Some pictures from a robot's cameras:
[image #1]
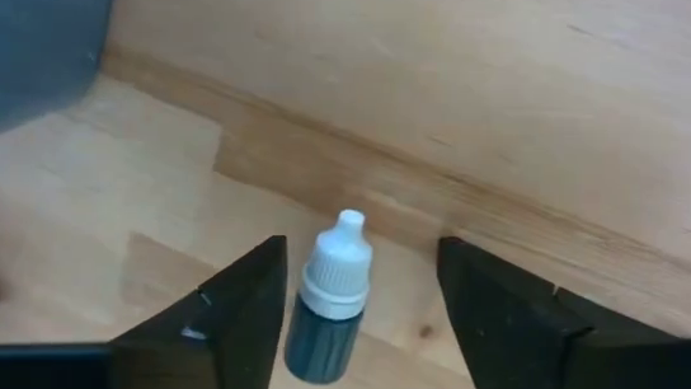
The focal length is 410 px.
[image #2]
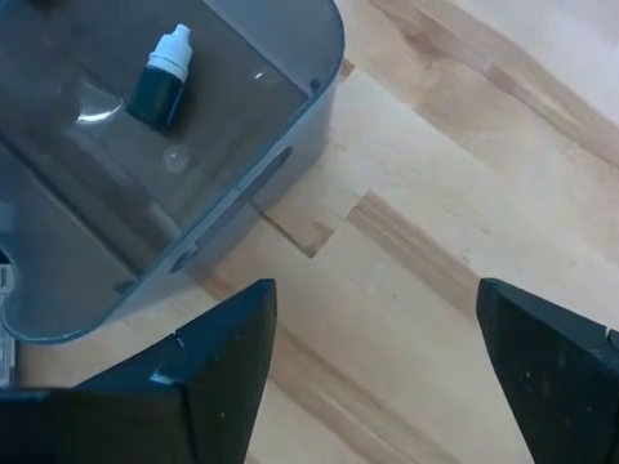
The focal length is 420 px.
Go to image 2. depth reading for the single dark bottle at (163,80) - 198 mm
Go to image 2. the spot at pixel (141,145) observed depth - 217 mm
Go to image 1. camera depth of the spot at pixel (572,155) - 92 mm
